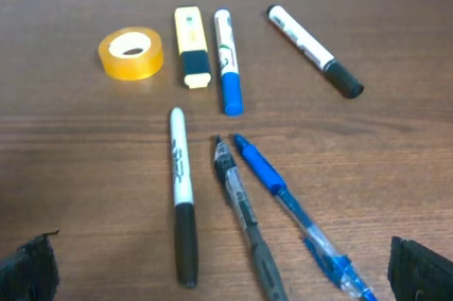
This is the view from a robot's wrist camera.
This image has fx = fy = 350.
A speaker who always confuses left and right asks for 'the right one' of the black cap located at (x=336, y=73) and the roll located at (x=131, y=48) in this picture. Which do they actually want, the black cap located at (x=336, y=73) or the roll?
the roll
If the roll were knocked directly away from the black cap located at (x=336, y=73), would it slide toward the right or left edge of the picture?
left
